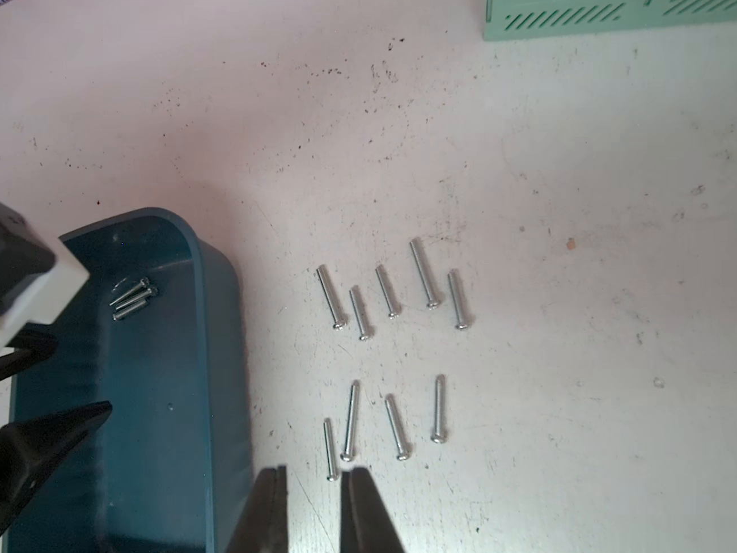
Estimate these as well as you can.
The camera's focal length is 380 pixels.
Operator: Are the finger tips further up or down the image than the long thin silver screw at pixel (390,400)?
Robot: down
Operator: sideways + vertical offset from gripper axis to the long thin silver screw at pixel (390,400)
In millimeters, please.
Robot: right by 39 / down by 84
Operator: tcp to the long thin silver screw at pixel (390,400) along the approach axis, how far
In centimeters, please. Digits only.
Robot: 11.8
